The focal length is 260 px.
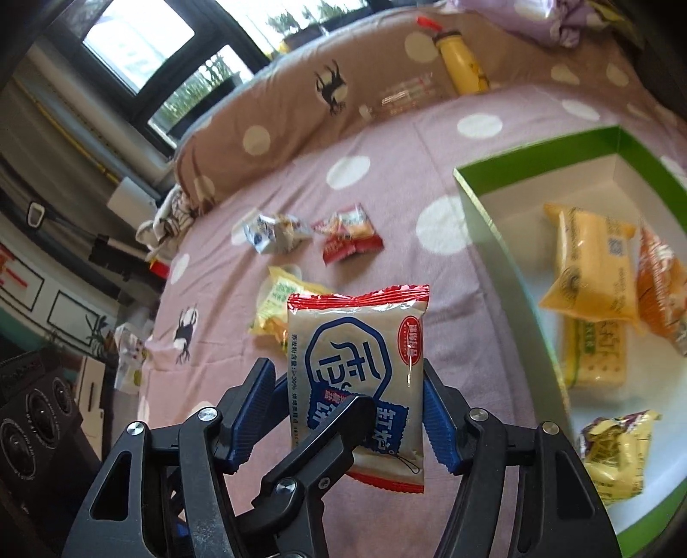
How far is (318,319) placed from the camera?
119 millimetres

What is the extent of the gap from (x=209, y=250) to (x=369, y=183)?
323 mm

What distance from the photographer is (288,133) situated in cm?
48.2

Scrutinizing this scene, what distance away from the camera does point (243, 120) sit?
46.3 centimetres

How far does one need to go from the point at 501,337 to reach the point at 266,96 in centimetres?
58.4

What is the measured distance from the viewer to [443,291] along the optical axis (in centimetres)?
20.5

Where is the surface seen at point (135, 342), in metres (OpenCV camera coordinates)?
(-0.725, 0.170, 0.711)

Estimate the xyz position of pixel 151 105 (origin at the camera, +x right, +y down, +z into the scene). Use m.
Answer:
(-0.919, -0.908, 0.777)

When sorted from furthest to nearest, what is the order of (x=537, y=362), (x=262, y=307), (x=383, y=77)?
(x=383, y=77), (x=262, y=307), (x=537, y=362)

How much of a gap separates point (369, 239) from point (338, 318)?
15.9cm

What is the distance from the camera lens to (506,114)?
260mm

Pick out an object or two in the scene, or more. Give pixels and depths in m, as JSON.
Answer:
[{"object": "bed", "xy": [451, 286], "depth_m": 0.203}, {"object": "white cracker packet", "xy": [357, 356], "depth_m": 0.109}, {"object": "green box", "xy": [485, 223], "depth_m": 0.138}]

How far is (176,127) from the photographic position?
95.9 centimetres

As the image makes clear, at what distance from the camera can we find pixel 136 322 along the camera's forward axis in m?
1.598

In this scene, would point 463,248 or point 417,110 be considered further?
point 417,110

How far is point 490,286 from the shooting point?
184 millimetres

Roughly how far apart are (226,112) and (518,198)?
0.594m

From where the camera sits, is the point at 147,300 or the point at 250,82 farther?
the point at 147,300
